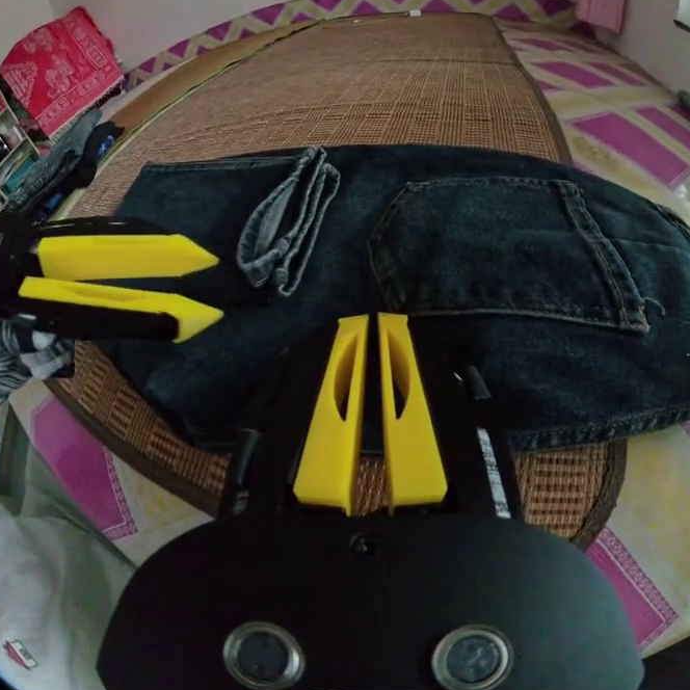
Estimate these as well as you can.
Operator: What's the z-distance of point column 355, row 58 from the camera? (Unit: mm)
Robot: 592 millimetres
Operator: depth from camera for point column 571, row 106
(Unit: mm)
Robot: 343 millimetres
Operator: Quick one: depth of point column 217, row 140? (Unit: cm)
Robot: 47.8 centimetres
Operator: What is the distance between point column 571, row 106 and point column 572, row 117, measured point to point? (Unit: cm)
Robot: 7.0 centimetres
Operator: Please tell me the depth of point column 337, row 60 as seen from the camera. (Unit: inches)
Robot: 23.9 inches
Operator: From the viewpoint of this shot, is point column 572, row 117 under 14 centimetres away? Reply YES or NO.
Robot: NO
